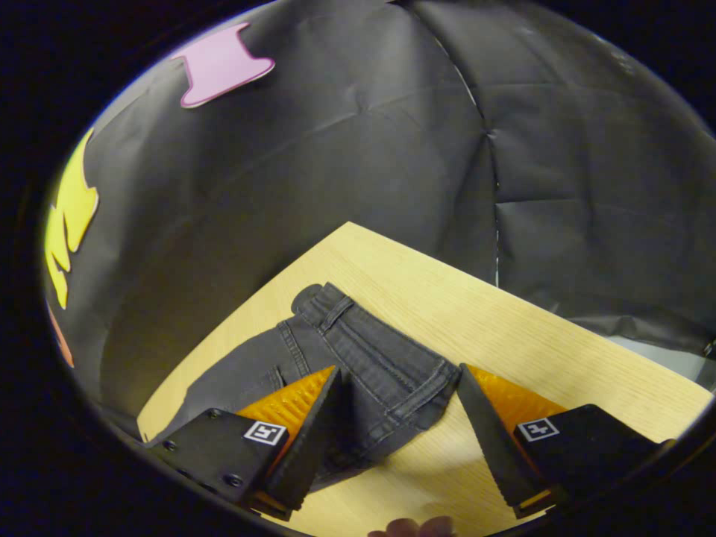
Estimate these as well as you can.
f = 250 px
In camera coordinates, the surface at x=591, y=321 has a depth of 59.9 centimeters.
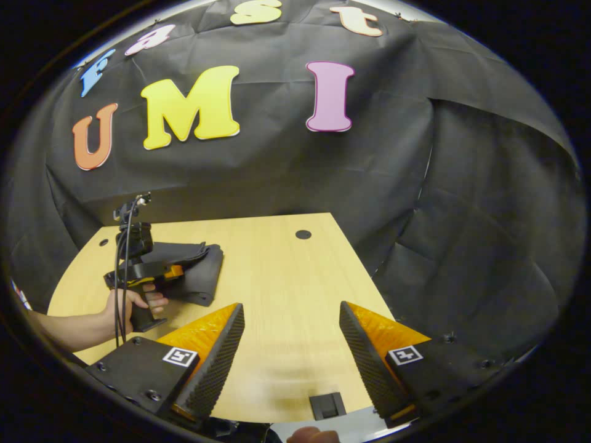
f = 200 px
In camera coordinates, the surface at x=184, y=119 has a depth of 54.7 centimeters.
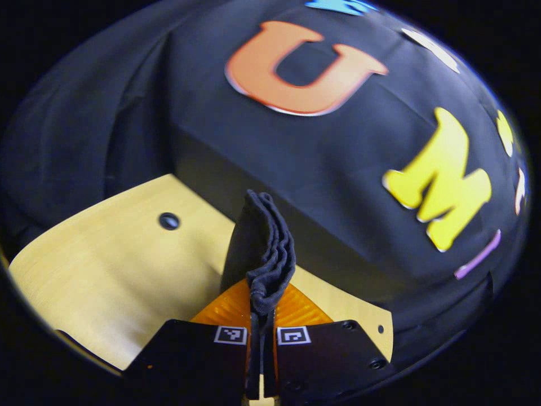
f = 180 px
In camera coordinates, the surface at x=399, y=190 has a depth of 30.4 centimeters.
